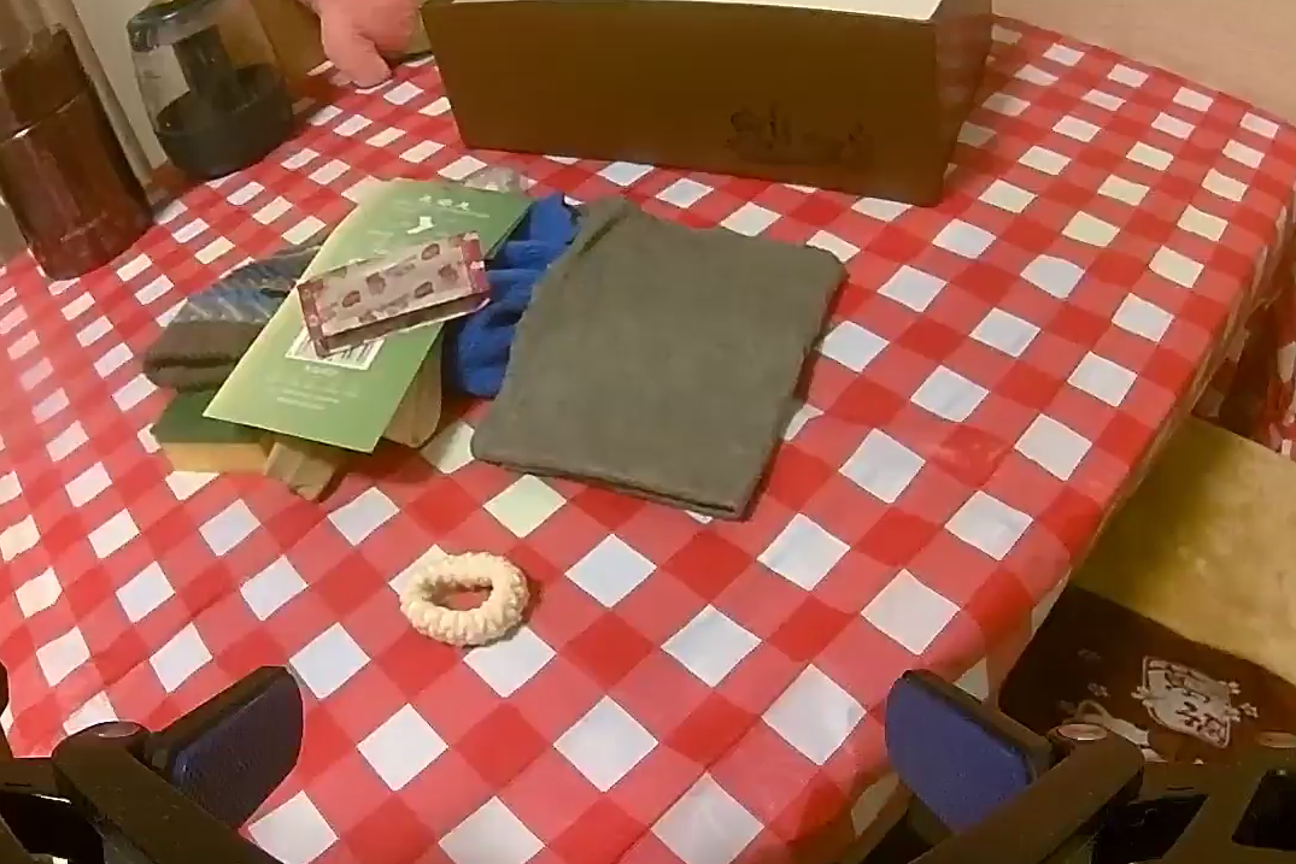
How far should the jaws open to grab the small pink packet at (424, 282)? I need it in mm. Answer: My estimate is 37 millimeters.
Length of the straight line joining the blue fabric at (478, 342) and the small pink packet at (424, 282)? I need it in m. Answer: Straight line: 0.041 meters.
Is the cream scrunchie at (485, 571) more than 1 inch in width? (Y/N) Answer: Y
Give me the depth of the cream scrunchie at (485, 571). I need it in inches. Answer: Somewhere near 14.1 inches.
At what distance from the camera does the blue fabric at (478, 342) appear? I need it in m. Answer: About 0.436 meters from the camera.
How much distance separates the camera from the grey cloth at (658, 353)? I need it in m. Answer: The camera is 0.419 meters from the grey cloth at (658, 353).
